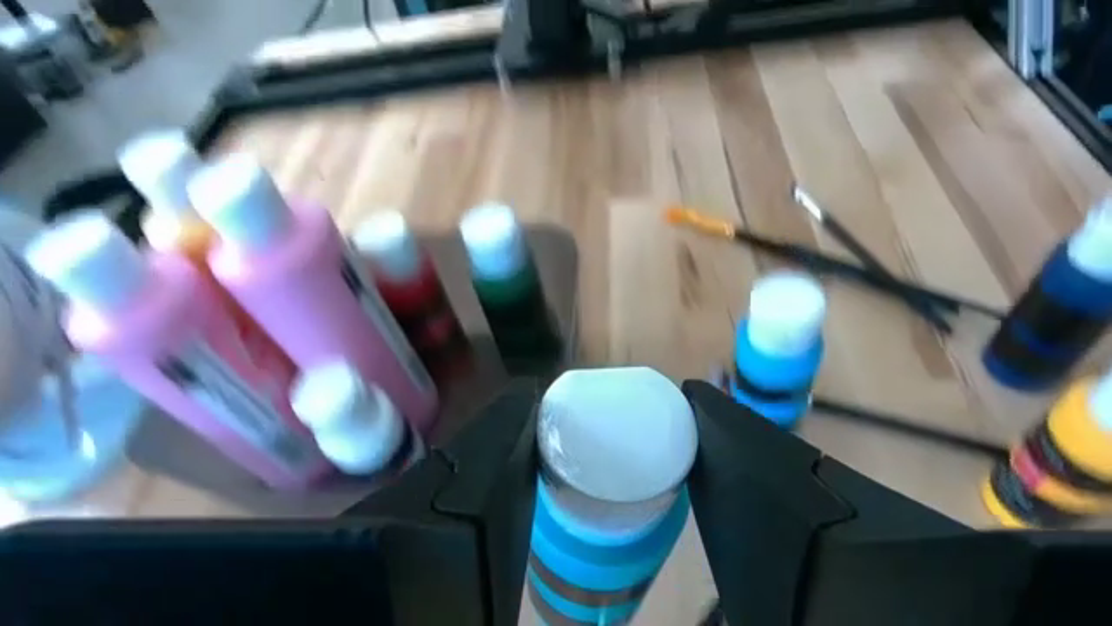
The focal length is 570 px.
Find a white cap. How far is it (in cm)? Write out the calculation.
Pixel: (237, 199)
Opposite edges: (212, 165), (275, 244)
Size in pixels = √((275 - 212)² + (244 - 165)²) = 101 px
Real size ≈ 3.6 cm
Depth = focal length · real size / size in pixels = 570 · 3.6 / 101 = 20.3 cm
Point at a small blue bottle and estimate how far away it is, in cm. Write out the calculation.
Pixel: (777, 346)
Opposite edges: (735, 339), (820, 356)
Size in pixels = √((820 - 735)² + (356 - 339)²) = 87 px
Real size ≈ 3.2 cm
Depth = focal length · real size / size in pixels = 570 · 3.2 / 87 = 21.0 cm
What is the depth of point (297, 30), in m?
3.063
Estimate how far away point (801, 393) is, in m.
0.230
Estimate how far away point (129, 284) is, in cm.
20.1
